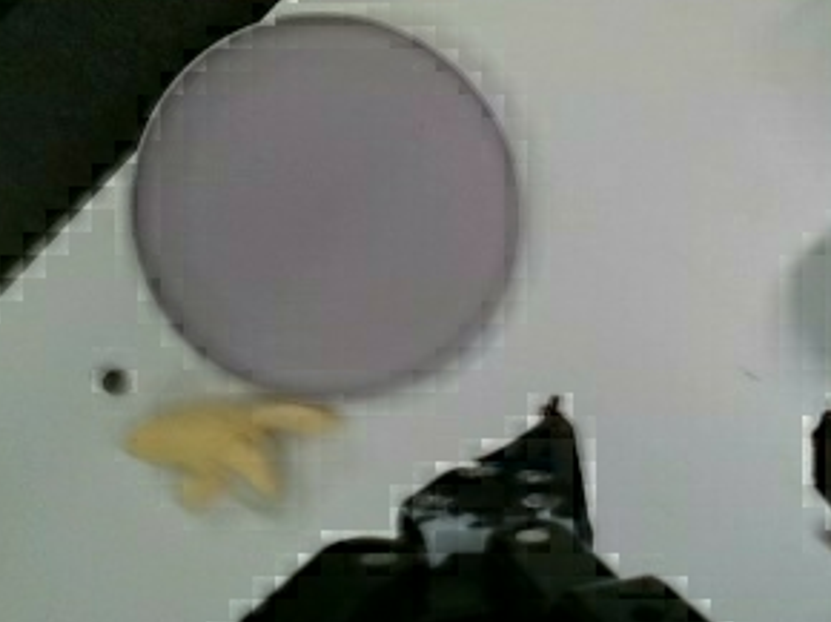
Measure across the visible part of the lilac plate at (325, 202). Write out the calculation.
Physical size ≈ 22.2 cm
Opposite edges: (326, 15), (326, 396)
Size in pixels = 396 − 15 = 381 px
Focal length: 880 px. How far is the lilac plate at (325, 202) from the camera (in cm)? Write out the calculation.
Distance from the camera = focal length × physical size ÷ size in pixels = 880 × 22.2 ÷ 381 = 51.3 cm
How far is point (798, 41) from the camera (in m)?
0.567
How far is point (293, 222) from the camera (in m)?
0.522
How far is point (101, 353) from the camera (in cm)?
54.4
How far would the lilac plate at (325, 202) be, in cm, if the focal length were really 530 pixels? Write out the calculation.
Distance from the camera = focal length × physical size ÷ size in pixels = 530 × 22.2 ÷ 381 = 30.9 cm
